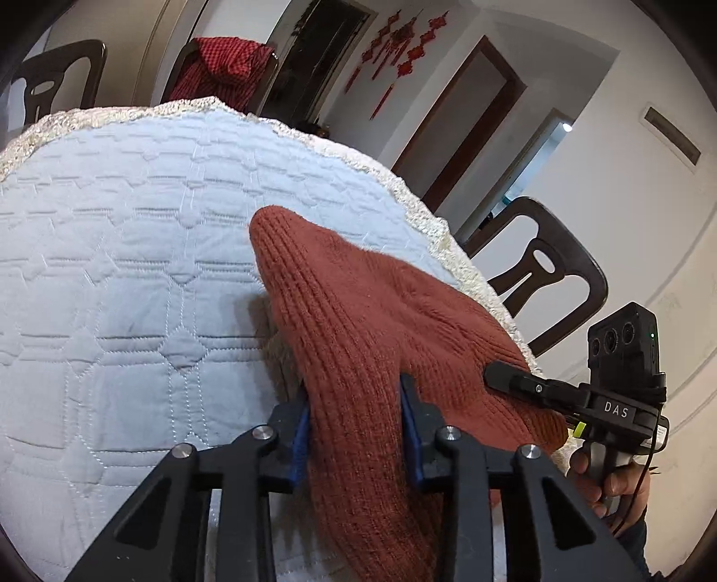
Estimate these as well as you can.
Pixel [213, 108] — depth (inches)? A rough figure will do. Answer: ~14 inches.
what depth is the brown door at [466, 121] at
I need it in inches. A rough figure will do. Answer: ~91 inches.
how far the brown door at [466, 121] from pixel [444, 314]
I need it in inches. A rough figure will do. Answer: ~124 inches.
